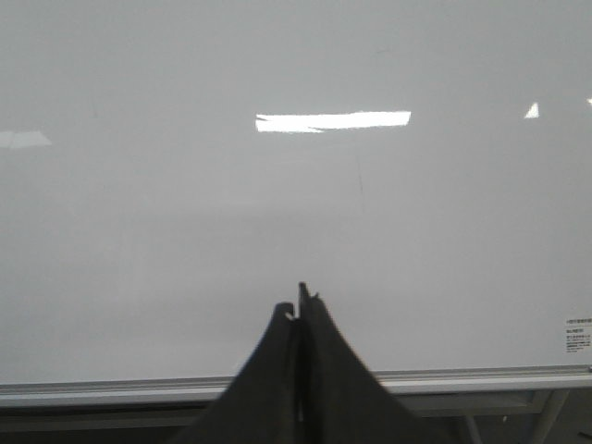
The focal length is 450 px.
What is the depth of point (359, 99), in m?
0.341
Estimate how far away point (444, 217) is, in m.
0.350
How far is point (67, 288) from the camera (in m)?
0.357
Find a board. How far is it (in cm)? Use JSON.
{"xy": [296, 184], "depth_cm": 34.6}
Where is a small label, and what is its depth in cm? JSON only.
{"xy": [575, 333], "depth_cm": 36.2}
